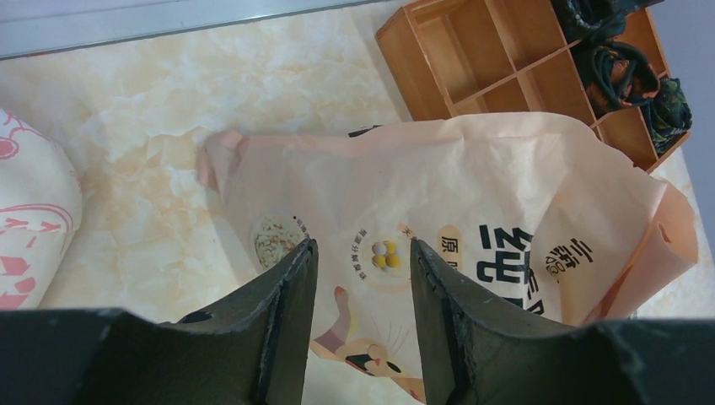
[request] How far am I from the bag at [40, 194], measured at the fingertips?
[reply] 16.6 centimeters
